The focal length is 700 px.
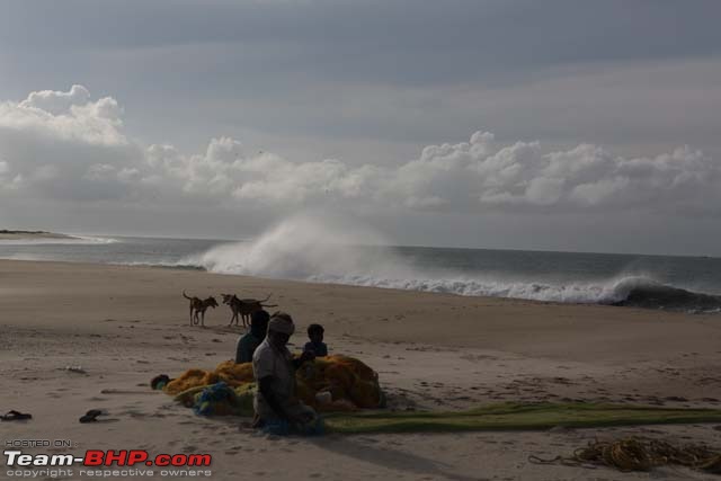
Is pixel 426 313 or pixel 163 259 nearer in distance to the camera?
pixel 426 313

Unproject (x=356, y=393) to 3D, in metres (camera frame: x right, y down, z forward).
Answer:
(-0.05, 1.75, 8.06)

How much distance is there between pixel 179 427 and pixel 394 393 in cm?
303

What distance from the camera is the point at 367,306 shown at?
2241 cm

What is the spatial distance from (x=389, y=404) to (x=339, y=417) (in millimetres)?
1080

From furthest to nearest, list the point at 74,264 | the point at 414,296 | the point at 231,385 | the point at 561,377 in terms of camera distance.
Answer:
the point at 74,264 > the point at 414,296 > the point at 561,377 > the point at 231,385

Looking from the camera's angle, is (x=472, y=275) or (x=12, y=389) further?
(x=472, y=275)

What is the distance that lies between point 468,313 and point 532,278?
45.9m

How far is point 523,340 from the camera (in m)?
16.7

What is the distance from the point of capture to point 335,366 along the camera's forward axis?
822 centimetres

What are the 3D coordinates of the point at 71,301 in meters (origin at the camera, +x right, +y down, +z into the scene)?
(-8.75, 1.84, 21.31)

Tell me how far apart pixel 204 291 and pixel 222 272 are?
58.8ft

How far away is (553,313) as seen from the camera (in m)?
22.4

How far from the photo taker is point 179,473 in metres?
5.68

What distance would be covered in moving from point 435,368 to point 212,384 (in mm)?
5036

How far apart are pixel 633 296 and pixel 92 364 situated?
1170 inches

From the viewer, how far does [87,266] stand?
1725 inches

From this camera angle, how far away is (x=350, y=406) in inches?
310

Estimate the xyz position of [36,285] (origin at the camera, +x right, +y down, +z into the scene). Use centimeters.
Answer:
(-1246, 173, 2708)

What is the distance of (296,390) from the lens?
25.3 ft

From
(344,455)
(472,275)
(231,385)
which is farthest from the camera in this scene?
(472,275)

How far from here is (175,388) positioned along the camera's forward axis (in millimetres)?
8477
